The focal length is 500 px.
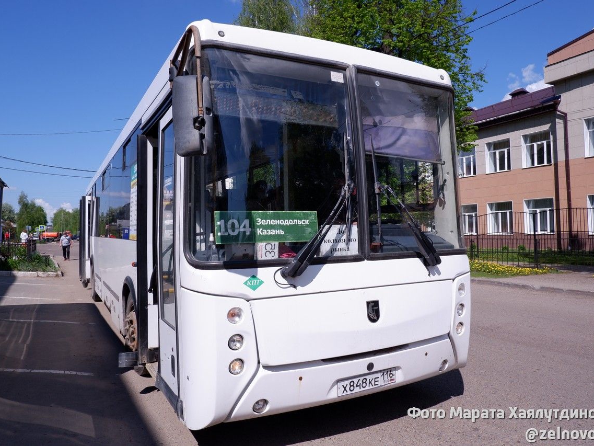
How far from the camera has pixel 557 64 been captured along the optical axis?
912 inches

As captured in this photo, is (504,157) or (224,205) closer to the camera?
(224,205)

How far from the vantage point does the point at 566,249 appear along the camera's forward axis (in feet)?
66.0

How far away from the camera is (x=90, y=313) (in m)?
10.6

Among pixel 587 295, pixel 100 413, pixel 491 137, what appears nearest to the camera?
pixel 100 413

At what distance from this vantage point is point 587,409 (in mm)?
4453

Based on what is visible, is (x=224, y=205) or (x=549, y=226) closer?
(x=224, y=205)

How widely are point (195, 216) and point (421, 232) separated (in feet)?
6.13

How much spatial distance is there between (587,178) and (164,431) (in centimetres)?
2352

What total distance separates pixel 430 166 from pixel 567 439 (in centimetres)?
245

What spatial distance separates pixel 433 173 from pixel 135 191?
3.26 meters

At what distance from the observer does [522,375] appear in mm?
5505

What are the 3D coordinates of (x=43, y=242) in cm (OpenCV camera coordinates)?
(-3961, 309, 7648)

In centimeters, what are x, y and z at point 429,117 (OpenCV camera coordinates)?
(120, -95, 455)

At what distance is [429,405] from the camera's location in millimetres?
4606

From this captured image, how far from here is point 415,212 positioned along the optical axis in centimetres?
425

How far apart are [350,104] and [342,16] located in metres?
16.7

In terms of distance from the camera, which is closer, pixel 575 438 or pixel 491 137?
pixel 575 438

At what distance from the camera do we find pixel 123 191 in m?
6.54

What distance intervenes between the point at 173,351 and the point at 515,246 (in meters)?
23.7

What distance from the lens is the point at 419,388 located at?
5.08m

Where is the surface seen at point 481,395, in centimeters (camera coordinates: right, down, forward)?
(178, 166, 485)

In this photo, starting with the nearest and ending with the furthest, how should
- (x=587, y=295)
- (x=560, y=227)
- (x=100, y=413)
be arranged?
(x=100, y=413), (x=587, y=295), (x=560, y=227)
